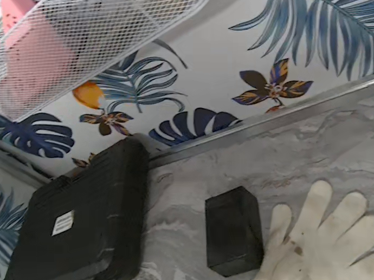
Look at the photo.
**Looking at the small black box at (232, 230), how wide is it?**
0.082 m.

**Kindly provide the distance between the white glove at (314, 249) and the black case at (83, 228).**
0.437 m.

